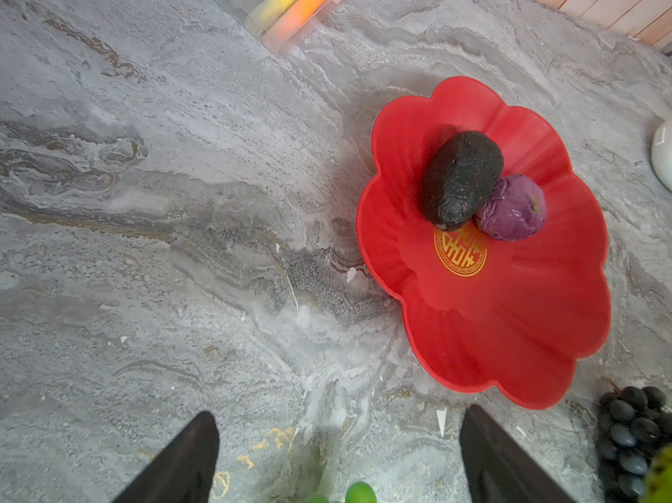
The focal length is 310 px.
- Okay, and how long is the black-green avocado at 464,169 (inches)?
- Estimated 3.1 in.
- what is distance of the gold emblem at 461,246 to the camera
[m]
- Around 0.291 m.
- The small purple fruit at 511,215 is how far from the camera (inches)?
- The camera is 10.3 in from the small purple fruit at 511,215.
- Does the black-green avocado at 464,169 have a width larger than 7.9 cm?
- no
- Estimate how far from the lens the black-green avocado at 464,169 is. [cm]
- Somewhere near 24.6 cm.
